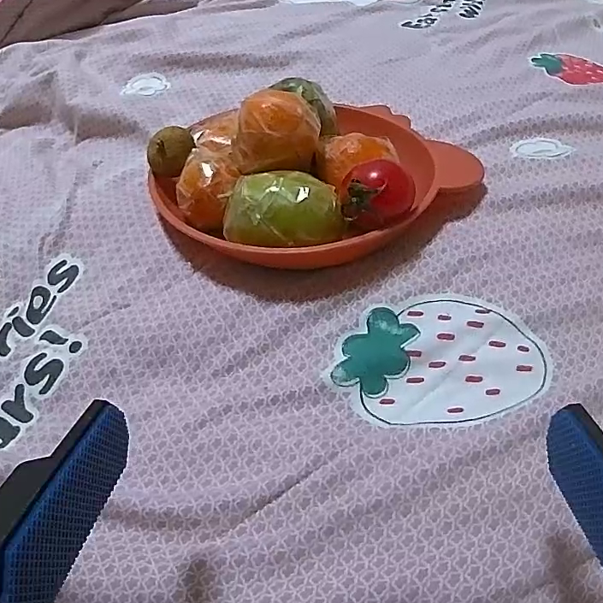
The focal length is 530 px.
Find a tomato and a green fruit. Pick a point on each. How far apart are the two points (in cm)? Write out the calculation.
Tomato: at (377, 192), depth ≈ 19.7 cm
Green fruit: at (273, 208), depth ≈ 20.3 cm
Offset in the image plane ≈ 4.0 cm
Depth offset = 20.3 − 19.7 = 0.6 cm
Straight-line distance = √(offset in the image plane² + depth offset²) = √(4.0² + 0.6²) = 4.0 cm
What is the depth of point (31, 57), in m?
0.391
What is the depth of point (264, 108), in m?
0.219
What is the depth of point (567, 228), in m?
0.222
